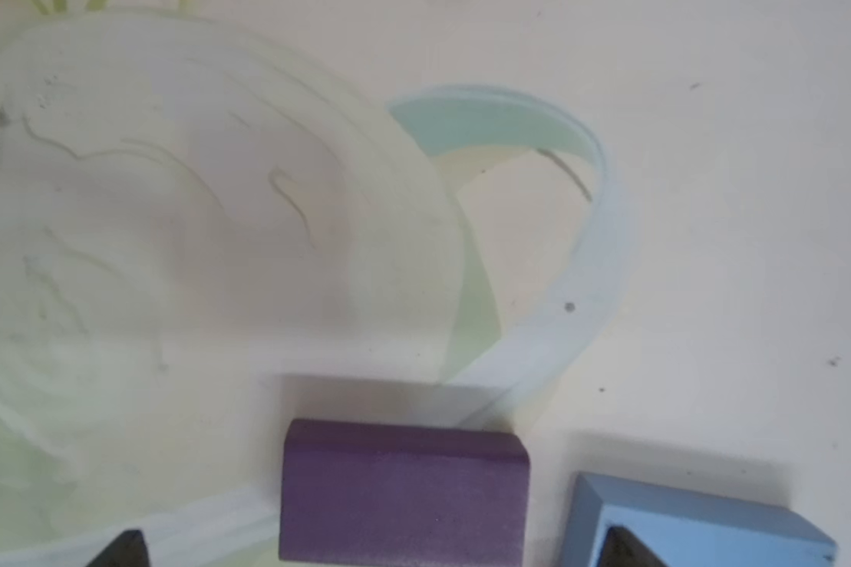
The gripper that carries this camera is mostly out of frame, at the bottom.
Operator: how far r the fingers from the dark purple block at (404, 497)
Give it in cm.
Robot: 3.3 centimeters
